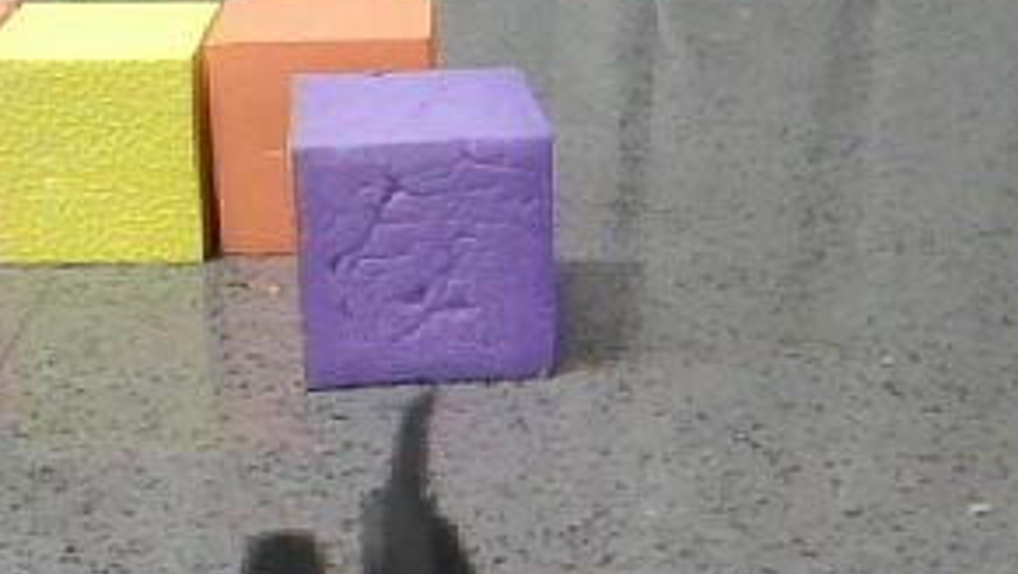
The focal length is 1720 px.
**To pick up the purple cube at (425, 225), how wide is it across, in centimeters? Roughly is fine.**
6 centimeters

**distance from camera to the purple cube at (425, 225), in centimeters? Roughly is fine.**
38 centimeters

